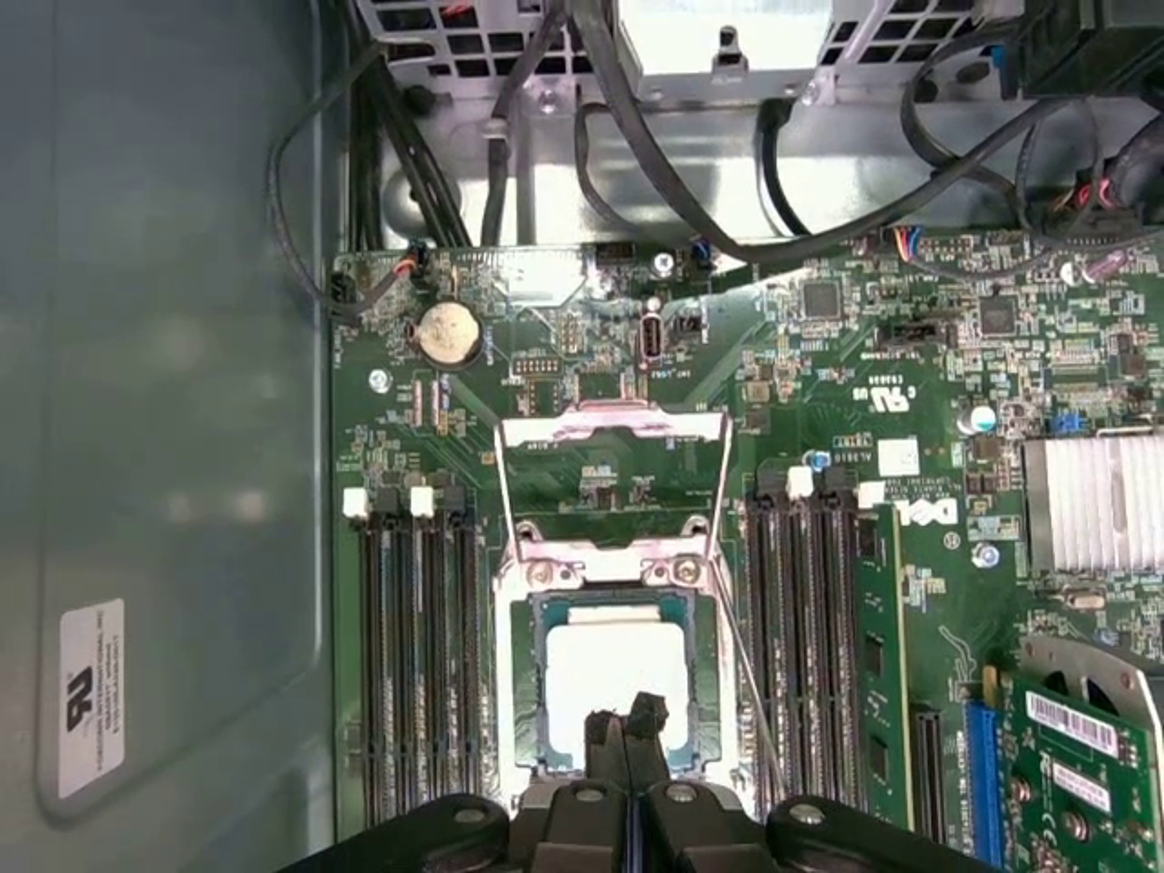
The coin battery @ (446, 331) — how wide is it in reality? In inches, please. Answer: It measures about 0.9 in.
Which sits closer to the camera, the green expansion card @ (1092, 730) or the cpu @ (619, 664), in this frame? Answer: That's the green expansion card.
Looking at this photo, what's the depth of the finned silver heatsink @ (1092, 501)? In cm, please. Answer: I'd estimate 22.7 cm.
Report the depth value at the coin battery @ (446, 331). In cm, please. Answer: 23.5 cm or so.
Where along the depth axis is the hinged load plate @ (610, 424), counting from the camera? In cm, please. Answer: The hinged load plate @ (610, 424) sits about 23.4 cm away.
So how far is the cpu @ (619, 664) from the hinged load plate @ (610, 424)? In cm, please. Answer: Around 7.6 cm, point to point.
